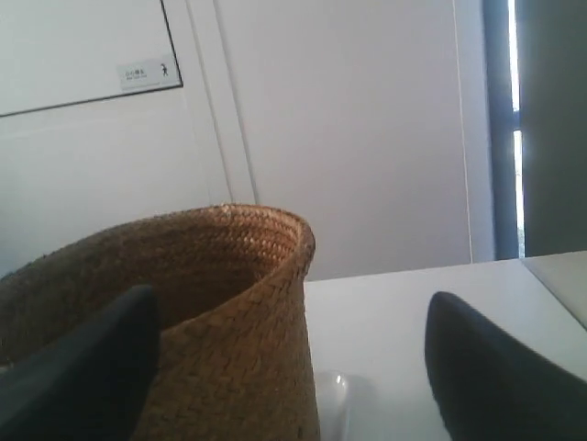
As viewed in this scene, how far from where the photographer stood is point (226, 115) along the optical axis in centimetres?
121.6

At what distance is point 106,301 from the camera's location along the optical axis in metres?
0.458

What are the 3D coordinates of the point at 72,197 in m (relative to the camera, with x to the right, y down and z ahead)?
(-0.645, -0.014, 1.339)

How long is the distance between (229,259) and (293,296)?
182 mm

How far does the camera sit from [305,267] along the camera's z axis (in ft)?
1.024

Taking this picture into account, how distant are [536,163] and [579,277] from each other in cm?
43.0

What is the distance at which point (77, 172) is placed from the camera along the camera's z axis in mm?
1309

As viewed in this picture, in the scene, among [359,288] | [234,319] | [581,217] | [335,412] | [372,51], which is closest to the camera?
[234,319]

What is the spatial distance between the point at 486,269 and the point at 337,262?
0.624m

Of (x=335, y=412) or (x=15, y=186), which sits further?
(x=15, y=186)

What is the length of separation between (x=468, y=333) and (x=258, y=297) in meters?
0.182

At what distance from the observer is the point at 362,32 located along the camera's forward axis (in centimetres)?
111.3

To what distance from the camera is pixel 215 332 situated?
9.81 inches

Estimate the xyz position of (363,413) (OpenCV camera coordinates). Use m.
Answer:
(0.078, 0.230, 0.496)

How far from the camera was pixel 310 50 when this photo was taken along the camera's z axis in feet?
3.732

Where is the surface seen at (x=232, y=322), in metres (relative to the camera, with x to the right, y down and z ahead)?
(-0.034, 0.068, 0.255)

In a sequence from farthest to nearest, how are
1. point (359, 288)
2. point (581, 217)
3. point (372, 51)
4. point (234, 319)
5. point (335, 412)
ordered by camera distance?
point (372, 51), point (581, 217), point (359, 288), point (335, 412), point (234, 319)

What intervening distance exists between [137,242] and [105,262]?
0.036 m

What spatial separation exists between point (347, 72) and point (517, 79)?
395 millimetres

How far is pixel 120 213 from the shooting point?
1346 millimetres

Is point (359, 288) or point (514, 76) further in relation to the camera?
point (514, 76)

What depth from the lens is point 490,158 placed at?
3.952 feet
